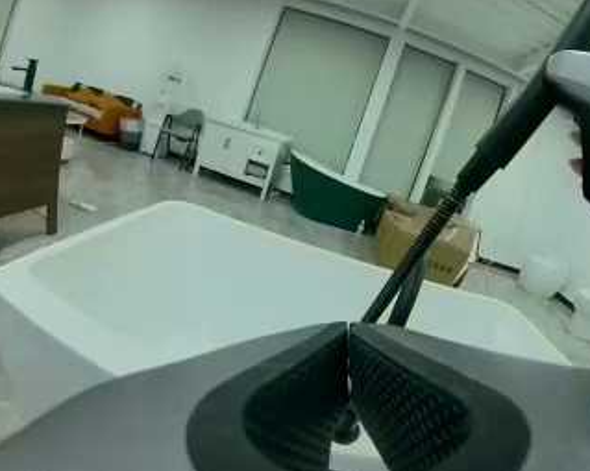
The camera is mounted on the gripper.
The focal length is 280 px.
(1) depth from camera for the tub at (x=130, y=272)
Tell me briefly.
Solution: Around 2.7 ft.
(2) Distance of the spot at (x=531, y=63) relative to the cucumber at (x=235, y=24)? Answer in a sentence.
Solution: I don't see the cucumber anywhere in the frame.
